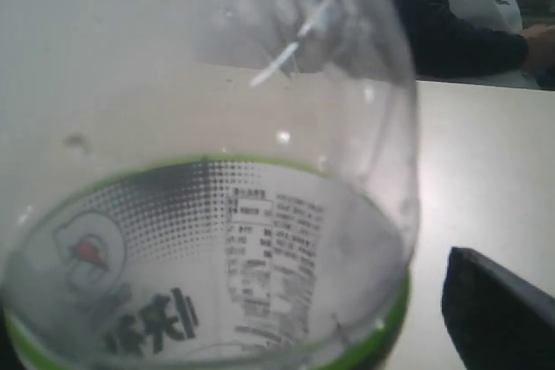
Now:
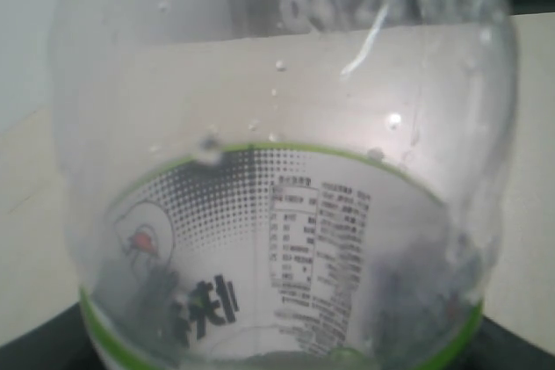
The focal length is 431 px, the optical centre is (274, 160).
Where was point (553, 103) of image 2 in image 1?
out of view
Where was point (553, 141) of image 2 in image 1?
out of view
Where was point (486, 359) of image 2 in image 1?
on the gripper
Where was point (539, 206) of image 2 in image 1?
out of view
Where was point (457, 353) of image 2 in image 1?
on the gripper
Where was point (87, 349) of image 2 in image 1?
on the gripper
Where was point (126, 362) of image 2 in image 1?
on the gripper
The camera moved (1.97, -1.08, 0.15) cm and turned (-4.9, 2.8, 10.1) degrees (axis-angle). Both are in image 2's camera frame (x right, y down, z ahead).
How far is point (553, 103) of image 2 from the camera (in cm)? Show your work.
Same point in image 1: out of view, so can't triangulate
Depth: about 38.4 cm
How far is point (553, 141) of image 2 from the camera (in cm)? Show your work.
Same point in image 1: out of view, so can't triangulate
Depth: about 33.3 cm
